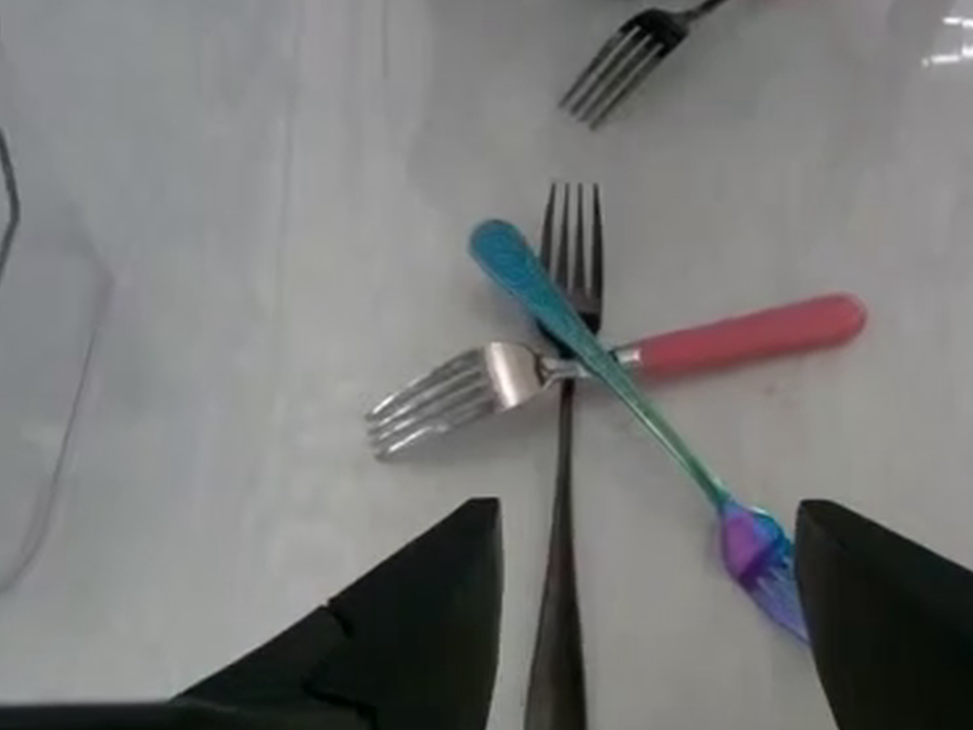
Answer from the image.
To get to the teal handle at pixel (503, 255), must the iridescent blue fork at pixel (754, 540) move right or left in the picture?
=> left
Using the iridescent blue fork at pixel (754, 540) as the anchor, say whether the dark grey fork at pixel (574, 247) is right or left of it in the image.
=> left
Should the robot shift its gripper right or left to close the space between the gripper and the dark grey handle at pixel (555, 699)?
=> left
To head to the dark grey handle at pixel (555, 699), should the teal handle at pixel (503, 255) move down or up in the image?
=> down
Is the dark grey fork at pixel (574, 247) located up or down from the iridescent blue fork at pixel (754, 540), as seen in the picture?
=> up
